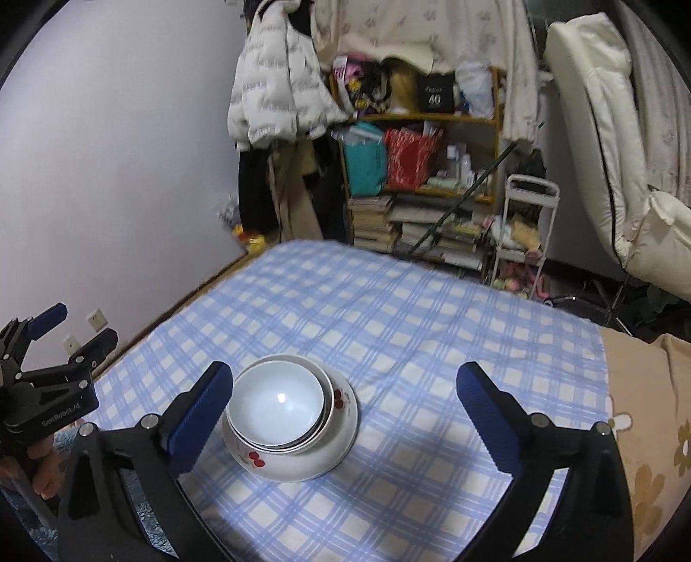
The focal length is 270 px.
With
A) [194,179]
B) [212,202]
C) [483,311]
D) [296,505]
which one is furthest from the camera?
[212,202]

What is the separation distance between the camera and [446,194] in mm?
990

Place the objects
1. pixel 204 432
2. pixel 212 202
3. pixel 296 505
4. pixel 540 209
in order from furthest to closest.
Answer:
pixel 212 202
pixel 540 209
pixel 296 505
pixel 204 432

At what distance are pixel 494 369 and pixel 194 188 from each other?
4.596 ft

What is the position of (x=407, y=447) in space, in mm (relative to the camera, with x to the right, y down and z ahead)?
(79, 203, 287)

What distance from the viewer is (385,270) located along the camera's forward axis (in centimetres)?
59.5

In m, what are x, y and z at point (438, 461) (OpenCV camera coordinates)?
(0.115, 0.216, 0.263)

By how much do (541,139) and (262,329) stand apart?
131.7cm

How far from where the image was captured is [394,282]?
1.810ft

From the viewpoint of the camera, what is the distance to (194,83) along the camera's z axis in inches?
34.57

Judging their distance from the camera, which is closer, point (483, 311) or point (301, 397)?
point (301, 397)

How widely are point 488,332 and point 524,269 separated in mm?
888

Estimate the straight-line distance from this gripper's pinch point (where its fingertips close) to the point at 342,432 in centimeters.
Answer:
23.4

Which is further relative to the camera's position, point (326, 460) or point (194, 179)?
point (194, 179)

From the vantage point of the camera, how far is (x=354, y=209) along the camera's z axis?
122.0 cm

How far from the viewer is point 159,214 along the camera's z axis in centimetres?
101.5

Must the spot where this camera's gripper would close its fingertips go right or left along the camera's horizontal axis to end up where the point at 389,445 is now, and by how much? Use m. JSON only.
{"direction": "right", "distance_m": 0.055}

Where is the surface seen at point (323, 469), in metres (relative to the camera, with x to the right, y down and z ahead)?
(-0.026, 0.218, 0.264)

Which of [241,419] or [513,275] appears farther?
[513,275]

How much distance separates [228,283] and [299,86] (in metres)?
0.815

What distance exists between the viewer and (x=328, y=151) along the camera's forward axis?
4.056ft

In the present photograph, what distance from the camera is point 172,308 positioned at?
1194 mm

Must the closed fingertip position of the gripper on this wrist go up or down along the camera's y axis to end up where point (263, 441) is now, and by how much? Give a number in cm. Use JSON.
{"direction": "down", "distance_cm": 12.6}

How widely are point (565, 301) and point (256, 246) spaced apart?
1.541 metres

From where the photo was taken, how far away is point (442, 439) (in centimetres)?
28.6

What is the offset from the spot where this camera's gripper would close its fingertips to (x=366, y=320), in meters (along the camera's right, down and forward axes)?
(0.038, 0.023, 0.342)

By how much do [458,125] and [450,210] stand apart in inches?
17.66
